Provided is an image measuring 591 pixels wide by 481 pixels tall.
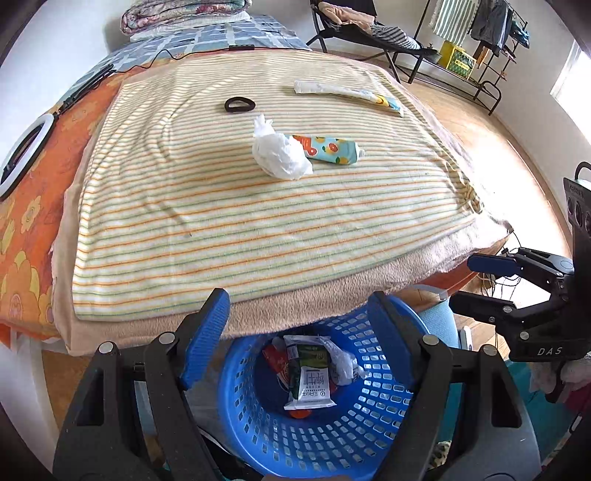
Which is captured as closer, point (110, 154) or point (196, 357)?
point (196, 357)

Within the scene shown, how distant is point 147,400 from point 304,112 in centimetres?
61.6

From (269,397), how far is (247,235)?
32.9 cm

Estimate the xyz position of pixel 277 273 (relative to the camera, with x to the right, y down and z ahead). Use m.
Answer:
(-0.015, 0.031, 0.176)

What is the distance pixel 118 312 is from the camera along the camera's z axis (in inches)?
5.21

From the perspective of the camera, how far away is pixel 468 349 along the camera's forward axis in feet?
1.432

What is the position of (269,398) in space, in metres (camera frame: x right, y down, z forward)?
(-0.048, 0.298, 0.332)

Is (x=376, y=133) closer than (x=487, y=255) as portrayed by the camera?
No

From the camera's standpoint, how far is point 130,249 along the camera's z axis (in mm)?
162

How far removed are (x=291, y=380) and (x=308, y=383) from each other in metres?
0.030

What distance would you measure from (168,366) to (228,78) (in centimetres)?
39.9

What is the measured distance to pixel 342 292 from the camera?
0.182 m

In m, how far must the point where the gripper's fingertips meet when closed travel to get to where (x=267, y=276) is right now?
0.048

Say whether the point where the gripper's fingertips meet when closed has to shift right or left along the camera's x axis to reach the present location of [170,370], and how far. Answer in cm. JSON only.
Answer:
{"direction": "left", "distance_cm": 4.0}

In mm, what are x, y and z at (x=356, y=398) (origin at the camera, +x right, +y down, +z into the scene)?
(111, 305, 332)

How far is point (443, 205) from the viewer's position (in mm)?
251

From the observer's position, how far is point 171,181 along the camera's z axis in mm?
198

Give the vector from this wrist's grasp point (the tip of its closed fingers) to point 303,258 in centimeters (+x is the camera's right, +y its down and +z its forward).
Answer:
(0.6, -1.4, 5.5)

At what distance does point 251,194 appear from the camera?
207mm

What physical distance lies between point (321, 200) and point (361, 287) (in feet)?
0.292

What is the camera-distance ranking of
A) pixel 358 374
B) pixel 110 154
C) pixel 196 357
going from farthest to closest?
pixel 358 374, pixel 110 154, pixel 196 357

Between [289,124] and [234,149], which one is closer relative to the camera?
[234,149]

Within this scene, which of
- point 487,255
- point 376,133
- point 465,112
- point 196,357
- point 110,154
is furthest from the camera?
point 465,112

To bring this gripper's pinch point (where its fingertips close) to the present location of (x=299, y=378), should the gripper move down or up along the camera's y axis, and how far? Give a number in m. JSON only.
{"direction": "down", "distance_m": 0.210}

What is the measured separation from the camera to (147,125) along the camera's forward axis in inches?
9.15

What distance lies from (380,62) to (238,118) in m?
1.983

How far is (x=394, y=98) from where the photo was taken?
0.383m
